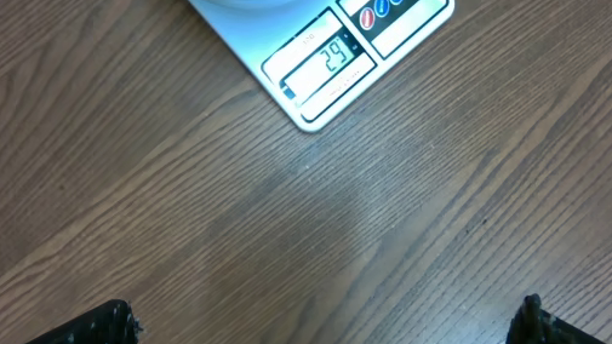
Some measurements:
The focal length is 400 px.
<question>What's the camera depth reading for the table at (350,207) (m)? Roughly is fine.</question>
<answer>0.30m</answer>
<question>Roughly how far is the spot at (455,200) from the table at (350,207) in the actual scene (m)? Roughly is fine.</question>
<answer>0.08m</answer>
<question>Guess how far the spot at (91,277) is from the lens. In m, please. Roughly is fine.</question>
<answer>0.31m</answer>
